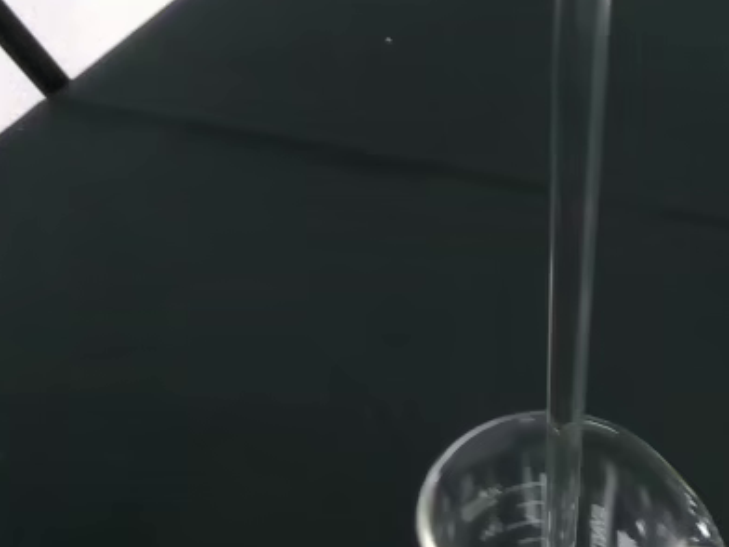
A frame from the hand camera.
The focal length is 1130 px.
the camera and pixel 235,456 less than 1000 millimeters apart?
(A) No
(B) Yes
(B)
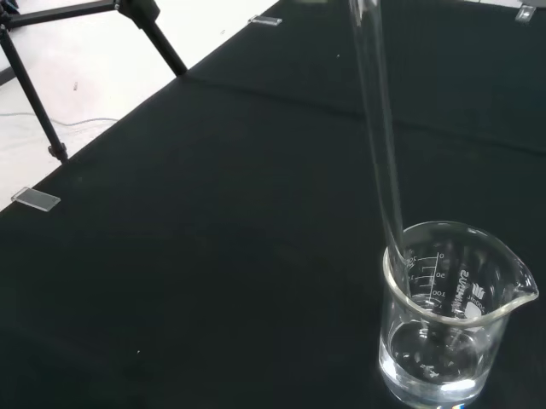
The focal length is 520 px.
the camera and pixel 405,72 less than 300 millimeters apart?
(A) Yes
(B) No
(B)
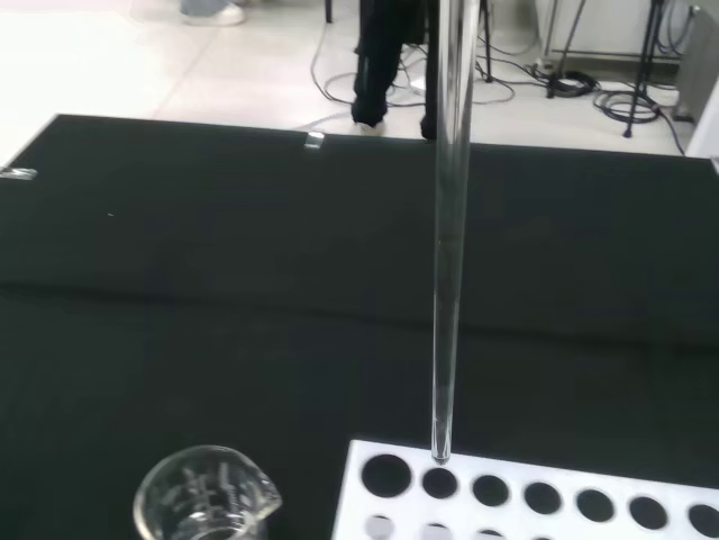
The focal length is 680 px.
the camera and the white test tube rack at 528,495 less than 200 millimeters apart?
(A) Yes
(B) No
(B)
